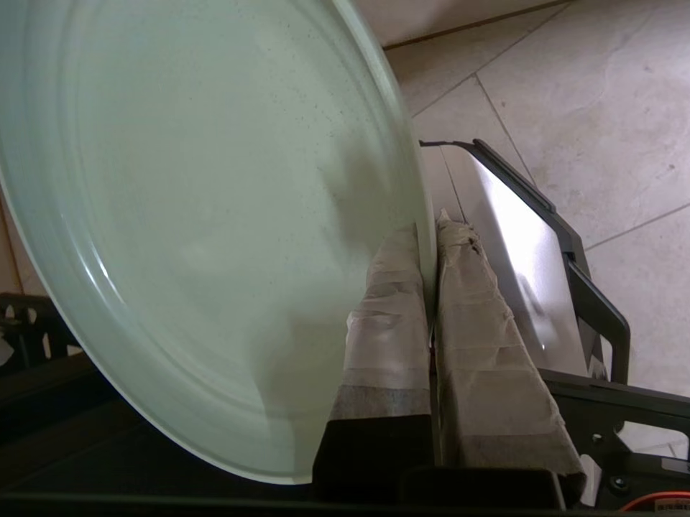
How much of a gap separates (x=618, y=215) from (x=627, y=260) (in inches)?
2.70

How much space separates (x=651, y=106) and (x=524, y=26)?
0.215 m

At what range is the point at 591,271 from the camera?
670 mm

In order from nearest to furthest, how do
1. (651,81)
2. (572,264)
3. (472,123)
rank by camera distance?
(572,264) → (651,81) → (472,123)

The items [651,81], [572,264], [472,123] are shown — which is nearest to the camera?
[572,264]

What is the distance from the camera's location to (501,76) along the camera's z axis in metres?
0.689

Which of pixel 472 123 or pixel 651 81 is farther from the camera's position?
pixel 472 123

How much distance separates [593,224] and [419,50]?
1.302ft

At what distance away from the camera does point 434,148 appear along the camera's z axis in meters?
0.516

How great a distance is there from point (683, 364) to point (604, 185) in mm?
288

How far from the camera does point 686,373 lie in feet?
2.037

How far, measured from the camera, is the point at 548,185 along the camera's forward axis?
2.244 feet

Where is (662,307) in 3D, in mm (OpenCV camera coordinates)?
(463, 72, 624)

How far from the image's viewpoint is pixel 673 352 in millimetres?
626

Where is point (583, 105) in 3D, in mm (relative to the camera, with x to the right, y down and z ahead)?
(345, -222, 630)

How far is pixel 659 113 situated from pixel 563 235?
0.920ft

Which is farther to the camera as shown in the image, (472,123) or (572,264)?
(472,123)

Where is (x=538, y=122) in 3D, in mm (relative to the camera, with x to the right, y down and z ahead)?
(294, -207, 671)

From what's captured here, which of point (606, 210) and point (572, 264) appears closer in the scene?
point (572, 264)

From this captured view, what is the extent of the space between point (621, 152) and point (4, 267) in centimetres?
187.9

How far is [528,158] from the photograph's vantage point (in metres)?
0.690

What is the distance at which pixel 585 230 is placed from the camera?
66.6 cm

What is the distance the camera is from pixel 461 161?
0.493 metres
